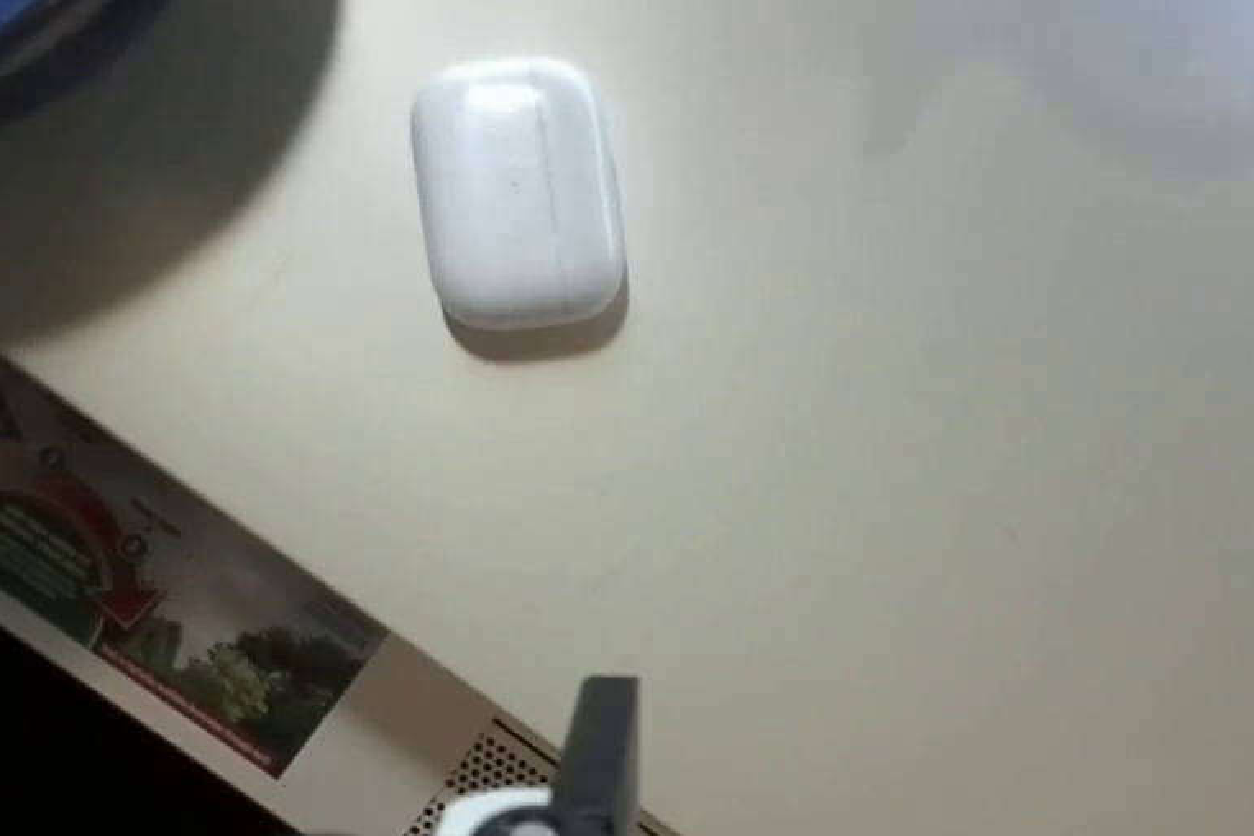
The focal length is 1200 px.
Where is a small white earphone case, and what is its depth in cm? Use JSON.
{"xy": [519, 196], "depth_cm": 33.1}
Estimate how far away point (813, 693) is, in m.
0.36
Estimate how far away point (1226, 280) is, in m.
0.37
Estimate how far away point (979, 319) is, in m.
0.36
